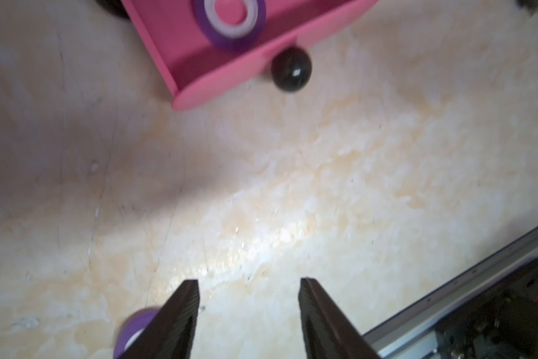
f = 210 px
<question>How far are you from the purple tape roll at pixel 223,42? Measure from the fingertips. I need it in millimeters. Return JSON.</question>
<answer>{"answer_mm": 158}</answer>
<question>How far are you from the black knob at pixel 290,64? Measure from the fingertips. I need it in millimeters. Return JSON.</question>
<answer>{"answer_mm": 136}</answer>
